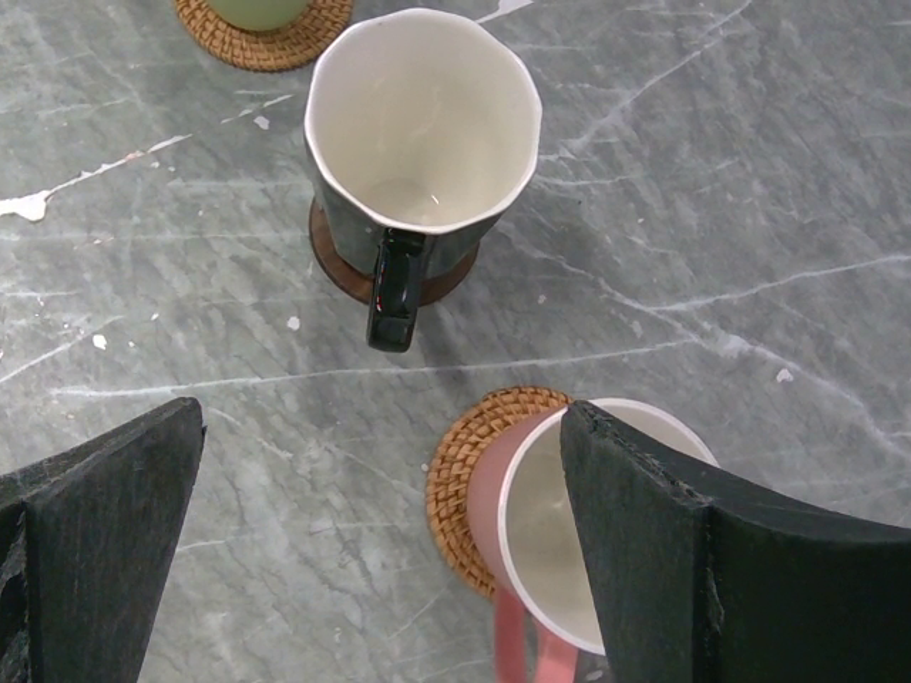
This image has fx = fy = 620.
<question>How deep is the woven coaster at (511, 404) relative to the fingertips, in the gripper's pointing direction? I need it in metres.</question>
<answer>0.095 m</answer>
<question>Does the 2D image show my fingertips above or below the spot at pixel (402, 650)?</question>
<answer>above</answer>
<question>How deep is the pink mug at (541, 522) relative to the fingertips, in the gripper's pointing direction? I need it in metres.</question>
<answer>0.047 m</answer>
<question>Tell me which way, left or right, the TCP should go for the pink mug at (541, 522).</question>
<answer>right</answer>
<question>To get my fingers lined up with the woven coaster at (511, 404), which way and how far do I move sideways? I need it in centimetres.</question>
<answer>6.0 cm to the right</answer>
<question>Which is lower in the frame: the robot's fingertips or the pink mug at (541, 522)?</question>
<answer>the pink mug at (541, 522)</answer>
